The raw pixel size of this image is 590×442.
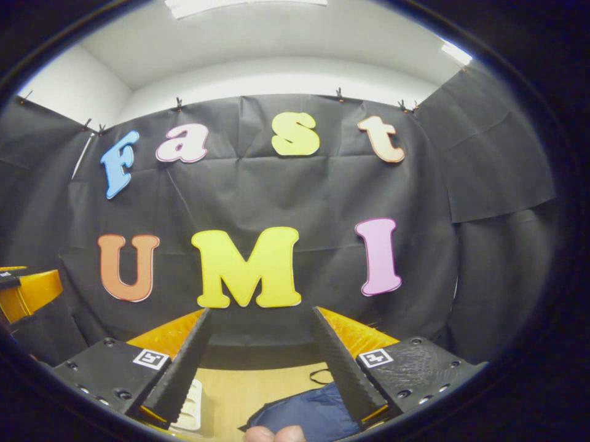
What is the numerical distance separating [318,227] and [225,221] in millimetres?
308

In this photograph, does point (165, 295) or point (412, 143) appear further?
point (412, 143)

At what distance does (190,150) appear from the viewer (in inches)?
27.07

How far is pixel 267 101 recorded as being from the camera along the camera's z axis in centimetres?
84.6

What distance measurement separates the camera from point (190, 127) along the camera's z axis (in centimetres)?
73.1

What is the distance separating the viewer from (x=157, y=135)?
2.261 ft

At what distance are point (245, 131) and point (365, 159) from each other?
53.2cm

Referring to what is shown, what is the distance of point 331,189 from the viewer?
2.369 ft

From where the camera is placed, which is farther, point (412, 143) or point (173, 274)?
point (412, 143)

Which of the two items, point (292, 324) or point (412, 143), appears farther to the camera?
point (412, 143)

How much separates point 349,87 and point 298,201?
4.125 ft

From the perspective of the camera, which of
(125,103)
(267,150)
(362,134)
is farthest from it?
(125,103)

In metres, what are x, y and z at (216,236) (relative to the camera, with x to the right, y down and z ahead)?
(-0.249, 0.055, 0.596)

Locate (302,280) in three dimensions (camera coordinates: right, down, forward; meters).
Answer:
(0.029, 0.213, 0.600)

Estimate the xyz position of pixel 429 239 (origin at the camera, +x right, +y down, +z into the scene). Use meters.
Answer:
(0.560, 0.080, 0.676)

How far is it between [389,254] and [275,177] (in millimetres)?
519

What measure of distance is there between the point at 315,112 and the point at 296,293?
0.933 metres

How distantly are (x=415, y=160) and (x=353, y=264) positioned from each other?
688 mm

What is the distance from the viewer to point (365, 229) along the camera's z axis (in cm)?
67.5

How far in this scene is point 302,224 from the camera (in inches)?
25.88

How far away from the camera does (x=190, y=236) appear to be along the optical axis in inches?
22.80

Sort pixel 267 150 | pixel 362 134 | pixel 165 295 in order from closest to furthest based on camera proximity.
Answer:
pixel 165 295
pixel 267 150
pixel 362 134

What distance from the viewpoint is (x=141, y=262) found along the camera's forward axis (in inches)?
19.79
